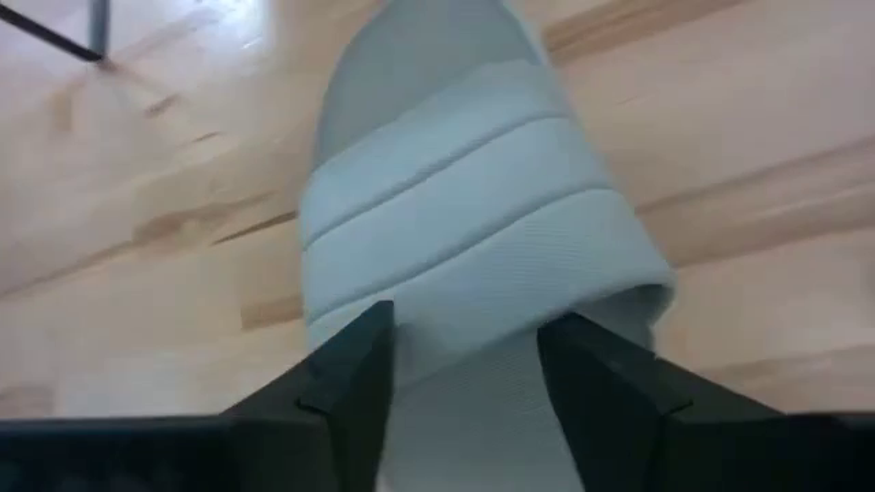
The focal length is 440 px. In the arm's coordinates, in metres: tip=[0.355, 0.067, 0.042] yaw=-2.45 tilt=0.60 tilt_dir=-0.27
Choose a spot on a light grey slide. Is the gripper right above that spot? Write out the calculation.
Light grey slide: pixel (469, 223)
Going straight down, the gripper lands at: (477, 321)
Gap right in the image ~ -0.002 m
Gap up in the image ~ 0.025 m
Image right, in the arm's axes = (cos(yaw), sin(yaw)) = (cos(-2.45), sin(-2.45)) = (-0.770, -0.638)
Image up, in the arm's axes = (-sin(yaw), cos(yaw)) = (0.638, -0.770)
Move = gap right * image right + gap up * image up = -0.002 * (-0.770, -0.638) + 0.025 * (0.638, -0.770) = (0.017, -0.018) m
Goal = tip + move = (0.355, 0.067) + (0.017, -0.018) = (0.372, 0.049) m
Length of the move = sqrt(0.017**2 + (-0.018)**2) = 0.025 m
Lined up (within 0.02 m)? 0.025 >= 0.02, so no
